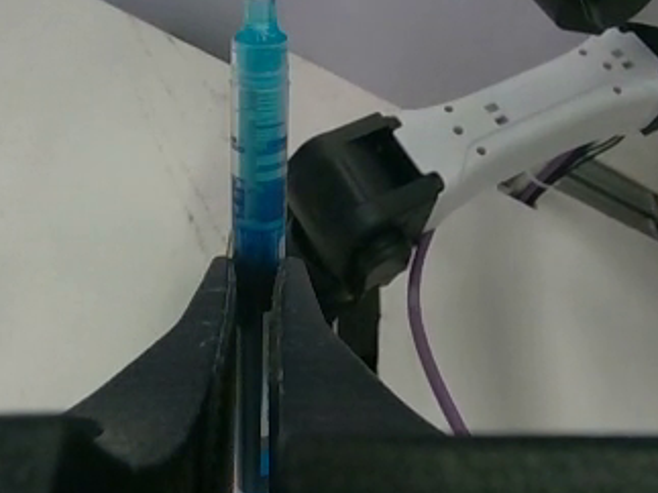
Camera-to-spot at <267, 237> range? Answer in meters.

0.139m.

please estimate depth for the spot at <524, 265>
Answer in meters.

0.755m.

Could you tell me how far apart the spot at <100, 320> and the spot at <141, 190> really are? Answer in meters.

0.118m.

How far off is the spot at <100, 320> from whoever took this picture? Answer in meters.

0.473m.

